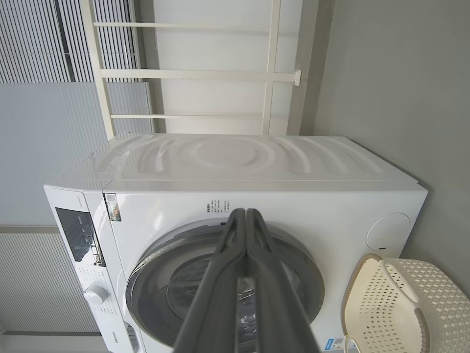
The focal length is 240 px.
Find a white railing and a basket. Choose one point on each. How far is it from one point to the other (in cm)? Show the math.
White railing: pixel (270, 76), depth ≈ 109.4 cm
Basket: pixel (405, 286), depth ≈ 42.3 cm
Offset across the image ≈ 67.0 cm
Depth offset = 109.4 − 42.3 = 67.1 cm
Distance = √(offset across the image² + depth offset²) = √(67.0² + 67.1²) = 94.8 cm
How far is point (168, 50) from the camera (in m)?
1.08
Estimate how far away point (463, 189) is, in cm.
42.8
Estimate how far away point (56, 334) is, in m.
2.11
